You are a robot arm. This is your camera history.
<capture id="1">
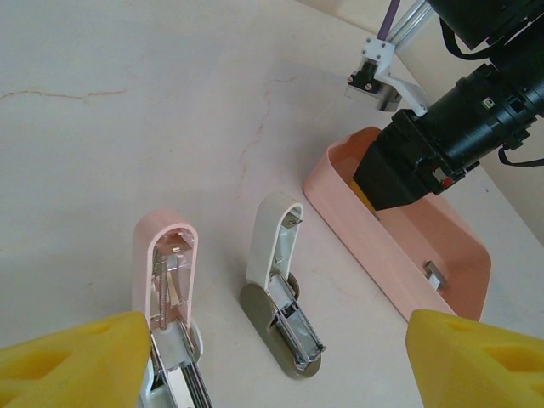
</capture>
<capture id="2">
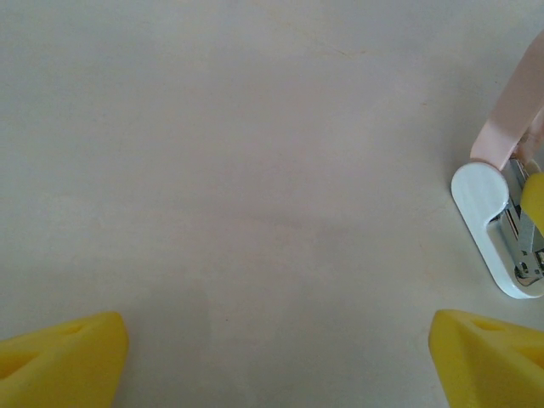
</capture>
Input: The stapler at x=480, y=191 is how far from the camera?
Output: approx. 14.9 cm
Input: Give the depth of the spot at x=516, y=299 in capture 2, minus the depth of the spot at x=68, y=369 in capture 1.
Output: 8.9 cm
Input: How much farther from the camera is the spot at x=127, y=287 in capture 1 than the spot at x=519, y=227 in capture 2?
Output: 3.5 cm
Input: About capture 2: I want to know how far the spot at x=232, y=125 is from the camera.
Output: approx. 13.7 cm
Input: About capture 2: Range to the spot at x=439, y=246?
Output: approx. 14.9 cm
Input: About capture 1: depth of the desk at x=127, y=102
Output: approx. 24.5 cm
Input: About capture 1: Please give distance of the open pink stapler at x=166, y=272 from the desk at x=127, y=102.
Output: approx. 15.9 cm
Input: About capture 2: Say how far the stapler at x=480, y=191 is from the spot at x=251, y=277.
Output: approx. 11.0 cm
